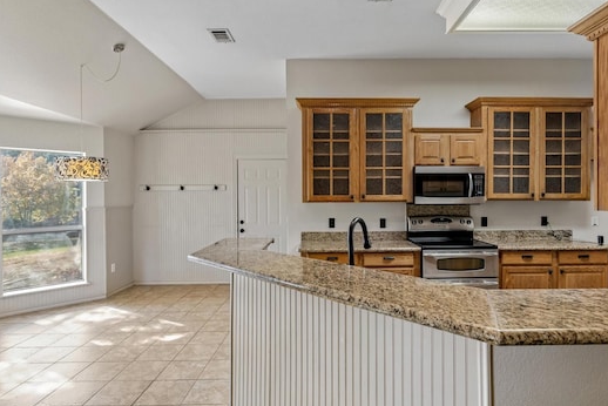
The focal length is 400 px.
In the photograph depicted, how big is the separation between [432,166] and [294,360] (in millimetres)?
2899

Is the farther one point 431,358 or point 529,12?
point 529,12

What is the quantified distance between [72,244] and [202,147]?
222cm

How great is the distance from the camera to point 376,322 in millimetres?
1408

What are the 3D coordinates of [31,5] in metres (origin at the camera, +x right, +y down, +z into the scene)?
(-1.97, -1.43, 2.95)

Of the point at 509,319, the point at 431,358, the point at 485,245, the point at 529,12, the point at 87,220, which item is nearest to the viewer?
the point at 509,319

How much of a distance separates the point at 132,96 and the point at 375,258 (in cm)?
357

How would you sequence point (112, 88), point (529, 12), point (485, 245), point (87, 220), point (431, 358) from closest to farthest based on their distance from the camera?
point (431, 358), point (529, 12), point (485, 245), point (112, 88), point (87, 220)

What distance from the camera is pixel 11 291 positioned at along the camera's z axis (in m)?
5.03

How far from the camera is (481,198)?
4.06 m

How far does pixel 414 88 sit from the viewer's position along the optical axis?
14.6 ft

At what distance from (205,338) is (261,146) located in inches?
122

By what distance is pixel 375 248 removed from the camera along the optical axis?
3862 mm

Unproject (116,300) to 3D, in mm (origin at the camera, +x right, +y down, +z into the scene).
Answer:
(-2512, 1314, 5574)

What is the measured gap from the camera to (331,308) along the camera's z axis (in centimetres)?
159

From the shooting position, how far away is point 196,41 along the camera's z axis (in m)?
3.87

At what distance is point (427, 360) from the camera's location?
1252 mm

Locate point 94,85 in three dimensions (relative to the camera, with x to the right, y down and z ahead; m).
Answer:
(-2.27, -1.29, 4.44)

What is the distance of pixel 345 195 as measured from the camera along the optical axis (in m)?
4.14

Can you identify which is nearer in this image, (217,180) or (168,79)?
(168,79)

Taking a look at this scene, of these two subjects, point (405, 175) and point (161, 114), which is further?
point (161, 114)

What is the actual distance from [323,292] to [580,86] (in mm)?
4547

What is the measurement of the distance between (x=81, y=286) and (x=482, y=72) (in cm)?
570
